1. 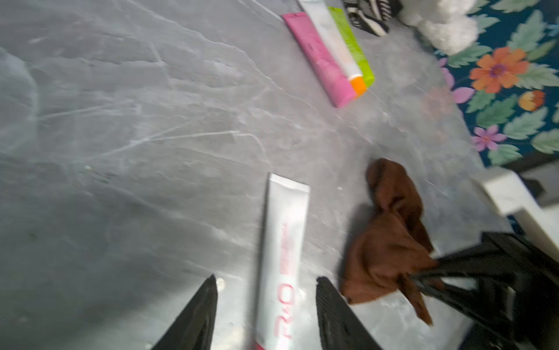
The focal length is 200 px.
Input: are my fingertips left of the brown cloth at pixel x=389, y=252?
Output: yes
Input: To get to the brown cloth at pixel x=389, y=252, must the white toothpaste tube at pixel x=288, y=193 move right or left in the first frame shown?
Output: right
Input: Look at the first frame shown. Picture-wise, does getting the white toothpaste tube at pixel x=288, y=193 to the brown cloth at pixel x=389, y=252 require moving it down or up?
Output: down
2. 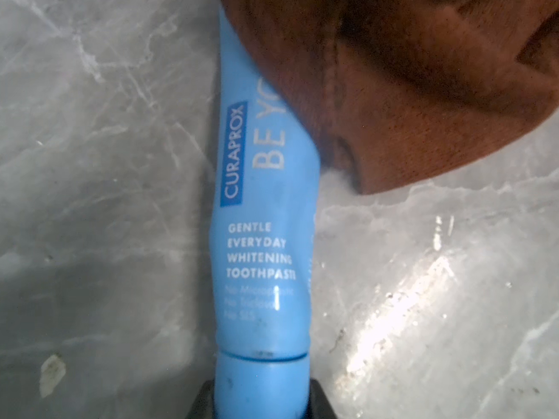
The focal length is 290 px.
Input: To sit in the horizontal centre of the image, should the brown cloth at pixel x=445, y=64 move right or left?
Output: left
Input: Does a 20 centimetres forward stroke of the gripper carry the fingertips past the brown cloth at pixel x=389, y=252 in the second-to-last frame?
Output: yes
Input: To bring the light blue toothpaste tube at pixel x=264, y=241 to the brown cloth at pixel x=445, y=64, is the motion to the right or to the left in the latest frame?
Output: right
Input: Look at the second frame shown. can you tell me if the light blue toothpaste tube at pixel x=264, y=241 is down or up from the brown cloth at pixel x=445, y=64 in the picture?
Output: down
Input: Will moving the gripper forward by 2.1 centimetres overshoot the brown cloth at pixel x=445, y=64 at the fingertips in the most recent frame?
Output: no
